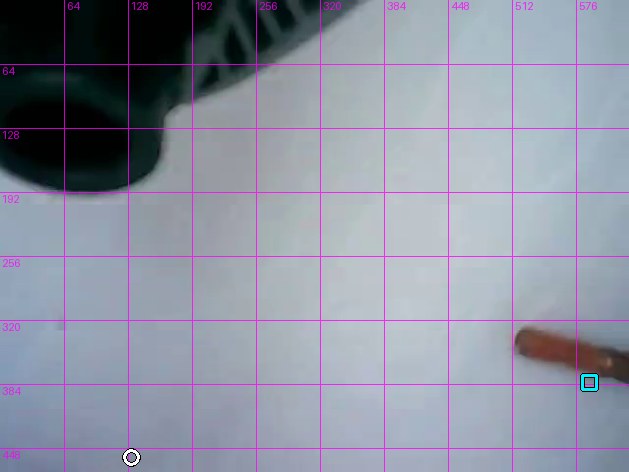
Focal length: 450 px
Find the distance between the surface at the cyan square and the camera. approx. 0.247 meters
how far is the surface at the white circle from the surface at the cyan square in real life approx. 0.255 meters
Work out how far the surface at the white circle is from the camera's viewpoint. approx. 0.244 meters
